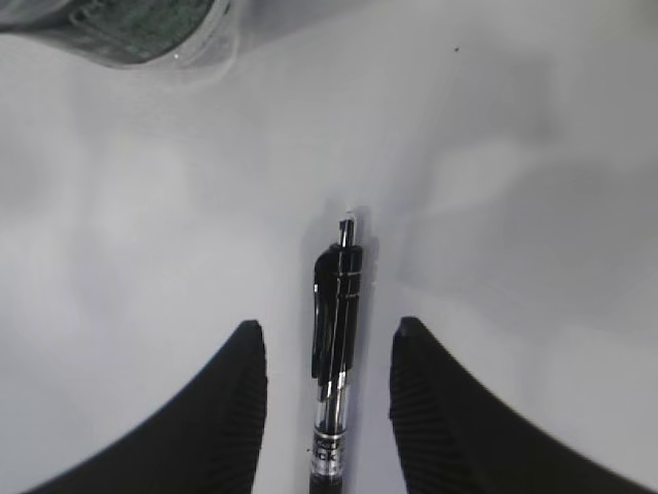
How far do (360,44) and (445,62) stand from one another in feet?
0.093

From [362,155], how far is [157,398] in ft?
0.384

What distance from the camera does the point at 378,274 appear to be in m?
0.177

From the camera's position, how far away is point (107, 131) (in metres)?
0.174

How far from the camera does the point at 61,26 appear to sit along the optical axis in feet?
0.317

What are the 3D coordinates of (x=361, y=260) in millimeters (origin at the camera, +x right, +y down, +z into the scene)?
(10, 11, 172)

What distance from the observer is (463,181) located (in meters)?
0.170

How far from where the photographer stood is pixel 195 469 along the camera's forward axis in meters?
0.064

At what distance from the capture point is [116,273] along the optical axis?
182 mm

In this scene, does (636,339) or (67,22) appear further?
(636,339)

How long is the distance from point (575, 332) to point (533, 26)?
0.340 ft

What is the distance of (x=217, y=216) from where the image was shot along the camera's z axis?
0.177 metres

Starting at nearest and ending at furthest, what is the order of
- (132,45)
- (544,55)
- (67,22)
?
1. (67,22)
2. (132,45)
3. (544,55)

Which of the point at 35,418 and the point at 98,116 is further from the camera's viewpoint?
the point at 35,418

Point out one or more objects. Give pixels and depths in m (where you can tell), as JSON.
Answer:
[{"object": "water bottle", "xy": [123, 26]}, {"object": "slim black pen", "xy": [337, 360], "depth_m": 0.173}]

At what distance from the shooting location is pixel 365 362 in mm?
182

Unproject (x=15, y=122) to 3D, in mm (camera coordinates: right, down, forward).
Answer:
(-108, -36, 175)

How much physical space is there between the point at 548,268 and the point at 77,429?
183 mm
